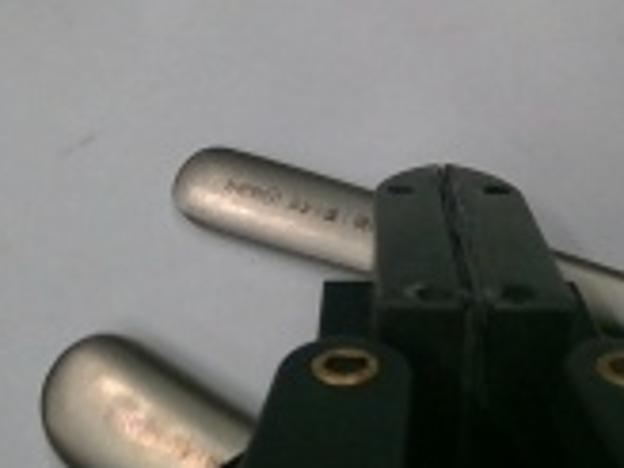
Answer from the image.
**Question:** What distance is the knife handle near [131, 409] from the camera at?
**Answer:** About 10.9 cm

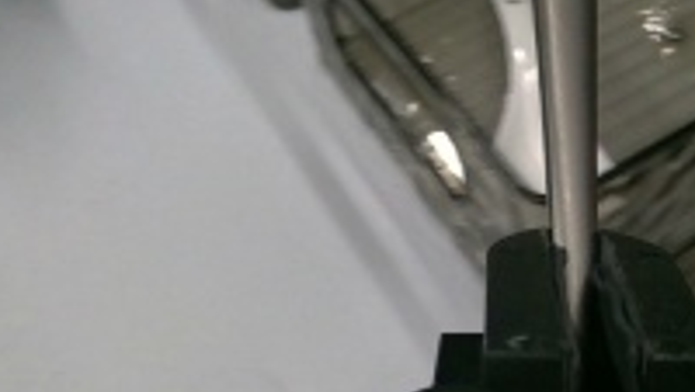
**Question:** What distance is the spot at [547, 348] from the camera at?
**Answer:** About 7.4 cm

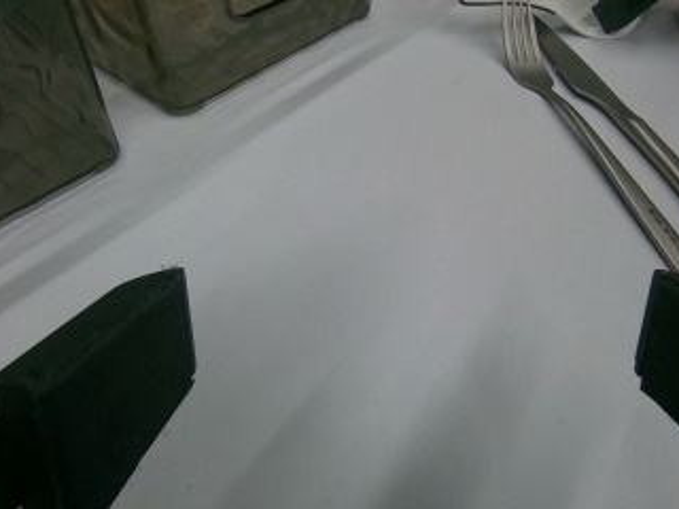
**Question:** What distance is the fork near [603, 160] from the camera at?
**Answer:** About 20.4 cm

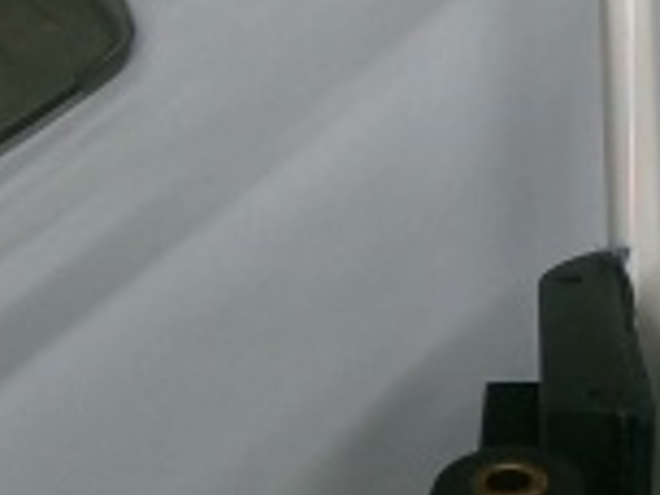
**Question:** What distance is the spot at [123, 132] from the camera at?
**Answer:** About 15.8 cm

